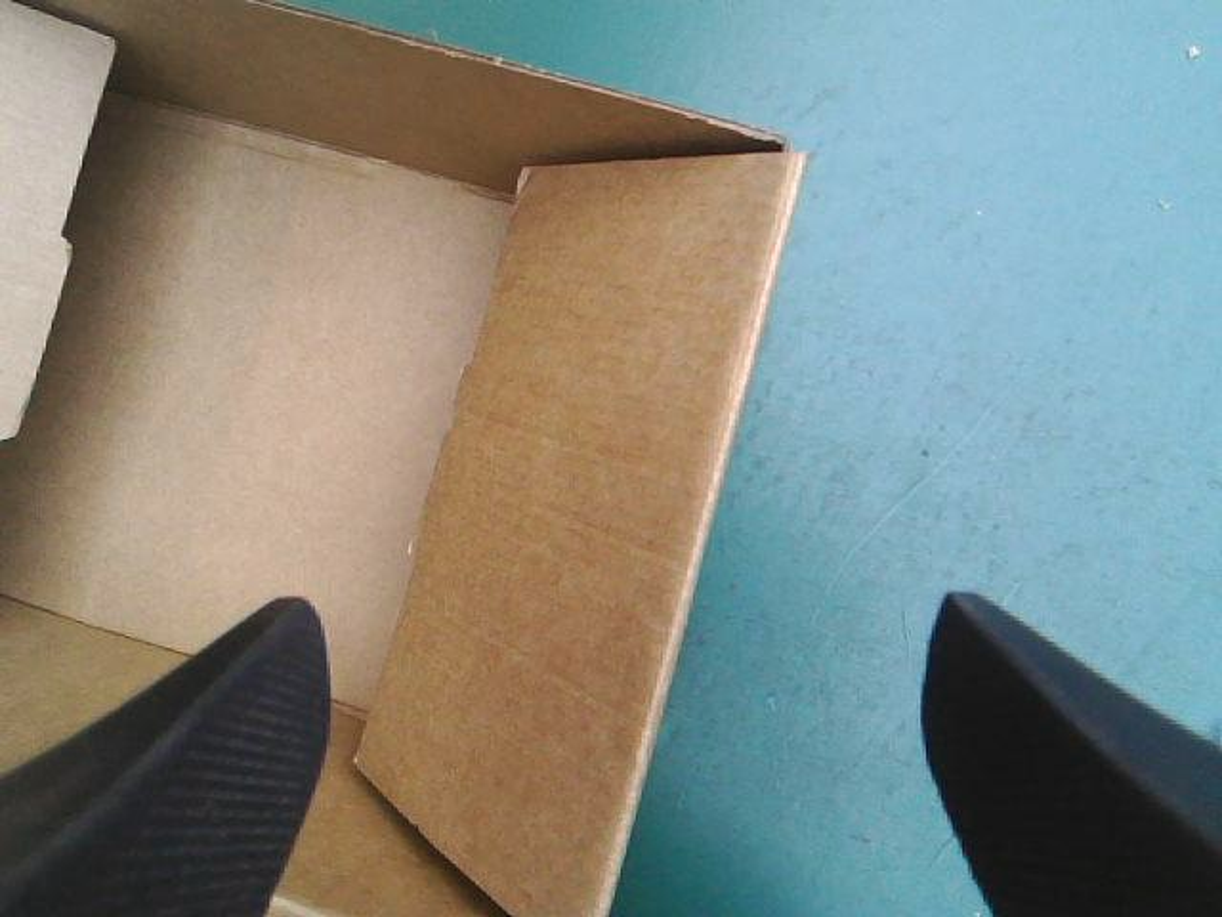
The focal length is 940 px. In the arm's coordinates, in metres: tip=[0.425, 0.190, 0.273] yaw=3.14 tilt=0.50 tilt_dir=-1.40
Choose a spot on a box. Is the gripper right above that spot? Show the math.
Box: at (401, 352)
Spot straight below the gripper: (646, 618)
Gap right in the image ≈ -0.088 m
Gap up in the image ≈ 0.078 m
Image right, in the arm's axes = (cos(yaw), sin(yaw)) = (cos(3.14), sin(3.14)) = (-1.000, 0.002)
Image up, in the arm's axes = (-sin(yaw), cos(yaw)) = (-0.002, -1.000)
Move = gap right * image right + gap up * image up = -0.088 * (-1.000, 0.002) + 0.078 * (-0.002, -1.000) = (0.088, -0.078) m
Goal = tip + move = (0.425, 0.190) + (0.088, -0.078) = (0.513, 0.112) m
Length of the move = sqrt(0.088^2 + (-0.078)^2) = 0.118 m
Lined up (within 0.02 m)? 0.118 >= 0.02, so no
